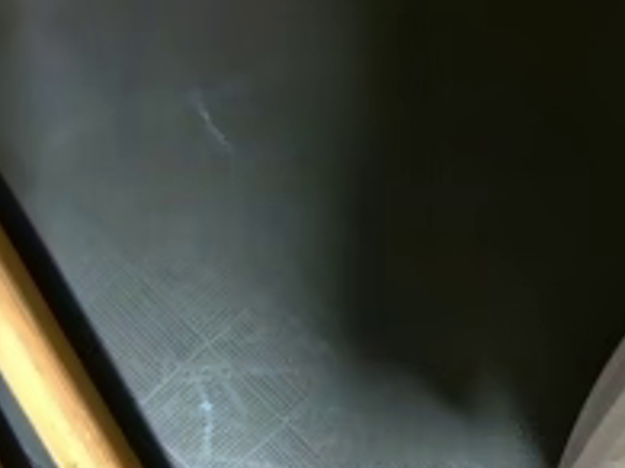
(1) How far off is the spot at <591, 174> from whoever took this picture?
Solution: 0.11 m.
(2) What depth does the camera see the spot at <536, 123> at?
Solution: 0.11 m.
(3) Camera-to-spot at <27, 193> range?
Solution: 0.12 m.
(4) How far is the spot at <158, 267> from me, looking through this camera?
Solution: 0.12 m.
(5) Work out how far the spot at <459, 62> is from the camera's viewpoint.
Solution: 0.11 m.
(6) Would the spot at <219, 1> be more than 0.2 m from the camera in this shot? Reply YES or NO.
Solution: NO.
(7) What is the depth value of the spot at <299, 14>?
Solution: 0.12 m.
